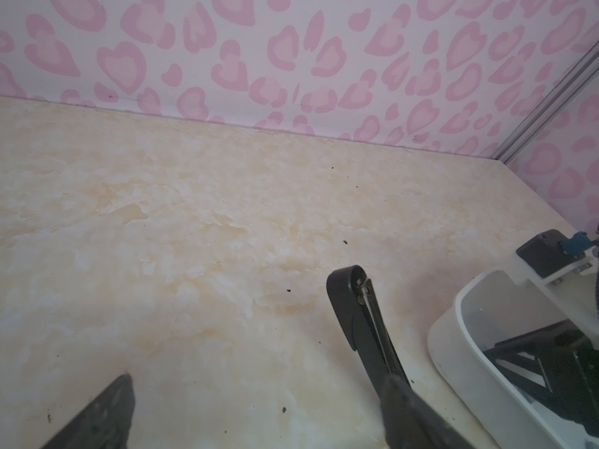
What's the distance from my viewpoint to the spot at pixel 36,15? Give it in inches. Format: JSON -> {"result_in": 13.5}
Please report the distance between the lens and the spot at pixel 463,65. Give it in inches. Format: JSON -> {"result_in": 24.4}
Out of the spot at pixel 397,143 and the spot at pixel 115,424, which is closer in? Format: JSON -> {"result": "spot at pixel 115,424"}
is the spot at pixel 400,40 nearer to camera compared to the spot at pixel 277,170
Format: JSON -> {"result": false}
Is the separation between the spot at pixel 145,355 and the camera under 20 inches? Format: JSON -> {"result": true}
How far would I have to move to get from the spot at pixel 400,40 to the spot at pixel 145,355 in a straight line? Give it in inches. Format: JSON -> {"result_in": 24.0}
